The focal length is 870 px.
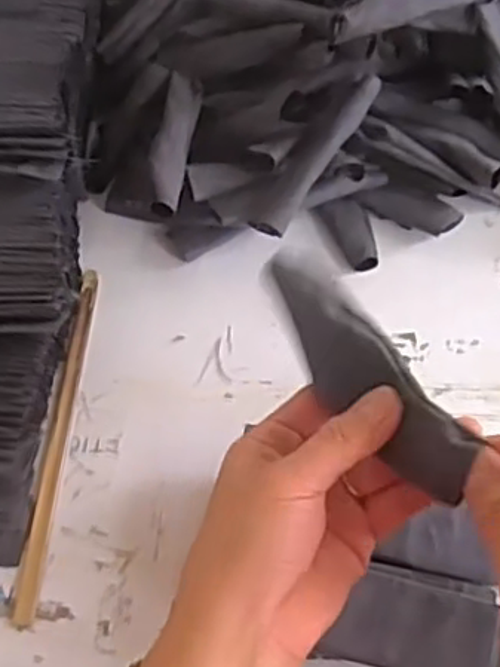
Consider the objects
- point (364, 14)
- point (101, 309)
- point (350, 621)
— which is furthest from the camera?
point (101, 309)

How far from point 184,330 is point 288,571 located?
333 mm

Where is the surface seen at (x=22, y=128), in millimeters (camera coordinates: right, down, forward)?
(-163, -147, 616)

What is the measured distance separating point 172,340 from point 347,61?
0.256 m

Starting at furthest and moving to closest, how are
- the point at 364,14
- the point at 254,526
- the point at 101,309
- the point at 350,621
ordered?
the point at 101,309, the point at 364,14, the point at 350,621, the point at 254,526

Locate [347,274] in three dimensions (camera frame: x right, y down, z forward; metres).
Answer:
(0.076, -0.046, 0.673)

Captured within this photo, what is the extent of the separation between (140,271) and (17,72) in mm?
177

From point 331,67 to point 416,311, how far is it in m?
0.201

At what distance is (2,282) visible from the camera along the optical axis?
58.6 centimetres

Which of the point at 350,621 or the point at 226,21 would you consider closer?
the point at 350,621

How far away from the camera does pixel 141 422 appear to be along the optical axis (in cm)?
62.5

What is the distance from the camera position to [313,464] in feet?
1.166

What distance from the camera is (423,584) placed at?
485 millimetres

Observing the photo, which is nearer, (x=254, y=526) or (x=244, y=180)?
(x=254, y=526)

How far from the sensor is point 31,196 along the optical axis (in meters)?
0.639

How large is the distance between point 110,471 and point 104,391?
6.4 cm

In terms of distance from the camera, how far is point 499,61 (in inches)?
26.85

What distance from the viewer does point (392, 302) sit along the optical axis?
0.664 m

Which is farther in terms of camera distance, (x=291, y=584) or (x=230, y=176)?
(x=230, y=176)

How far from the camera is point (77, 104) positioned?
68.8cm

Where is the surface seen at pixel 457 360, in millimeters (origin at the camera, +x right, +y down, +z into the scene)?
(152, 19, 636)

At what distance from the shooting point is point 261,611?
34.6 centimetres

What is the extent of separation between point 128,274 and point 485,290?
280 mm
